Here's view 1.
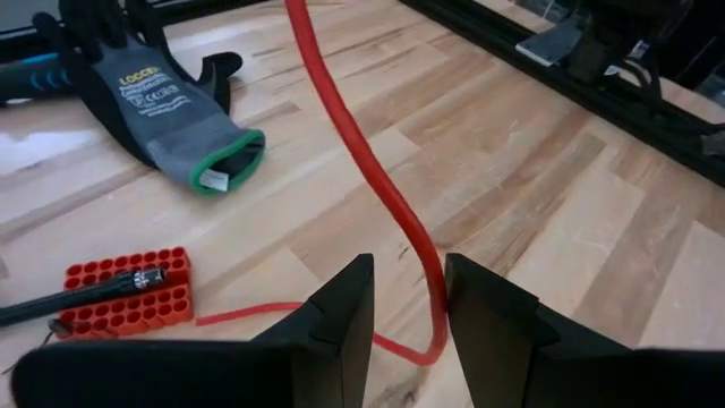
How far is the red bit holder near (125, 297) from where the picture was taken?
About 20.6 cm
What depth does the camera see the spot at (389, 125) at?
About 36.1 cm
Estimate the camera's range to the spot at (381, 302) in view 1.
About 24.5 cm
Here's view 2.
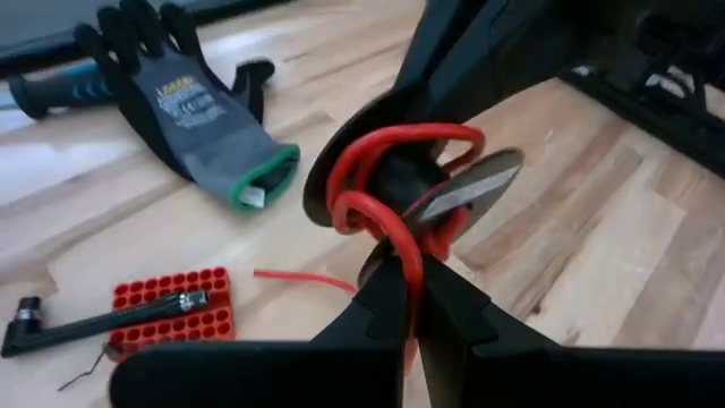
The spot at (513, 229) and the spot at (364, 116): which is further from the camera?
The spot at (513, 229)
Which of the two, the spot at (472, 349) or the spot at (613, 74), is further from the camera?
The spot at (613, 74)
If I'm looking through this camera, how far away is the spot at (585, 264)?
About 29.3 cm
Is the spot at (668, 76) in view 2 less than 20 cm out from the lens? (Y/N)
N
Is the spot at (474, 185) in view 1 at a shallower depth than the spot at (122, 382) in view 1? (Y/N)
N
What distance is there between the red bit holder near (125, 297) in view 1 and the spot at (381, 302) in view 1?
About 15.2 cm
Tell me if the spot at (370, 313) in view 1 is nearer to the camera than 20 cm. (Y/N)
Y
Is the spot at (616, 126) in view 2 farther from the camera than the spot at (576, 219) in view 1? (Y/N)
Y
